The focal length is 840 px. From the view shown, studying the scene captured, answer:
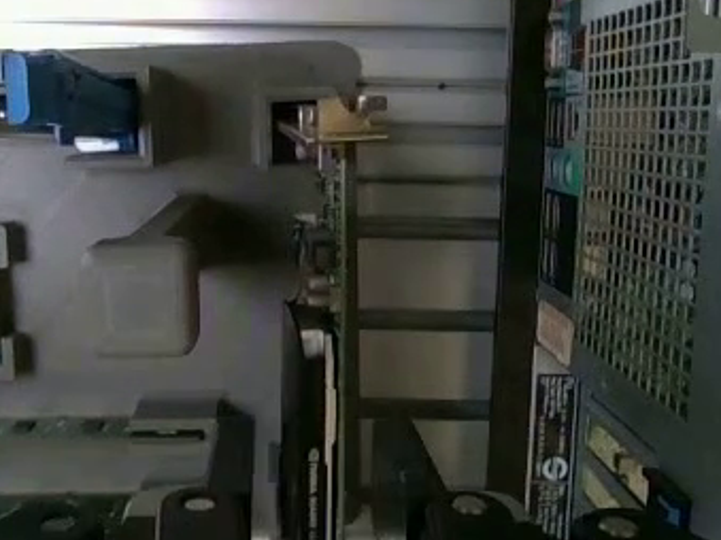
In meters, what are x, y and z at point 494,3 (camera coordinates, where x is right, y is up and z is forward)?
(0.055, 0.110, 0.347)

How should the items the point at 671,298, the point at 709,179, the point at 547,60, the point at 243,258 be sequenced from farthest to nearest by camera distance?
the point at 243,258 → the point at 547,60 → the point at 671,298 → the point at 709,179

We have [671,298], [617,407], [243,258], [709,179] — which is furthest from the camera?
[243,258]

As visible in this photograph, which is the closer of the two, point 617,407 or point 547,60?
point 617,407

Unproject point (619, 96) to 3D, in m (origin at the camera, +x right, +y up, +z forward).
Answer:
(0.081, 0.055, 0.272)

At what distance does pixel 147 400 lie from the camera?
1.161 feet

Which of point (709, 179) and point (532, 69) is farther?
point (532, 69)

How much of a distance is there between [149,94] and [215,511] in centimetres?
21.9

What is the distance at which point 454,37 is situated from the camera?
0.348 meters

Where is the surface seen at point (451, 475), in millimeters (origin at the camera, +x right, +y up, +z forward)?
(38, -88, 377)

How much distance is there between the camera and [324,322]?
0.283m

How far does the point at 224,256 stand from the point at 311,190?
0.150 feet

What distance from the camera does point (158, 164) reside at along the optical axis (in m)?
0.312

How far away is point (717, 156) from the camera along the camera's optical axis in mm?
211

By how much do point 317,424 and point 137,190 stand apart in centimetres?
12.7

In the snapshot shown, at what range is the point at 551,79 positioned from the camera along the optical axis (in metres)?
0.325

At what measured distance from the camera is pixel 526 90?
0.336 m

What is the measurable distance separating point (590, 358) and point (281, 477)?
118 mm

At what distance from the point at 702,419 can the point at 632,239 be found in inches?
2.45

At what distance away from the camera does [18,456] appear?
35.1 centimetres

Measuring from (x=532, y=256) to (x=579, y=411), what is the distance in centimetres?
6.7

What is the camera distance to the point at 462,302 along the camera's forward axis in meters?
0.367
